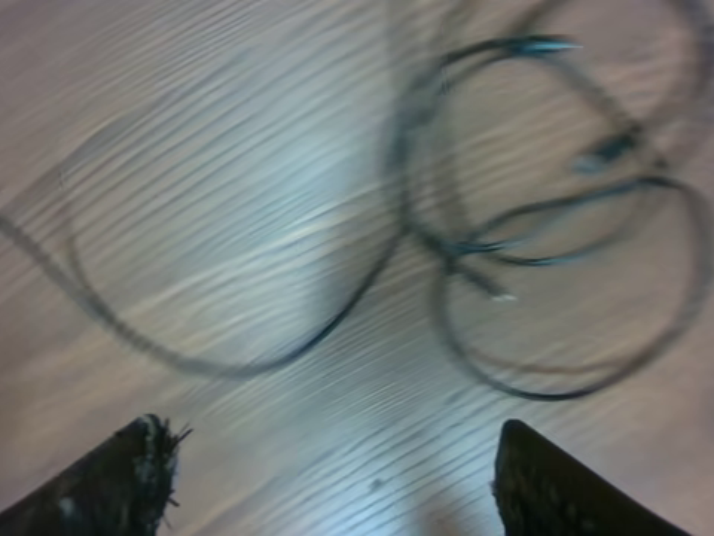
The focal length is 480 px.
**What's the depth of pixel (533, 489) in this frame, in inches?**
3.2 inches

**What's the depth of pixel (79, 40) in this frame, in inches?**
12.6 inches

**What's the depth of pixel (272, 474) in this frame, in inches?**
14.4 inches

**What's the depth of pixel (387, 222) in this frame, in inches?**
13.5 inches

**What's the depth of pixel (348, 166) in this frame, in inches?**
13.3 inches

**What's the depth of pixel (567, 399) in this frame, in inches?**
14.4 inches

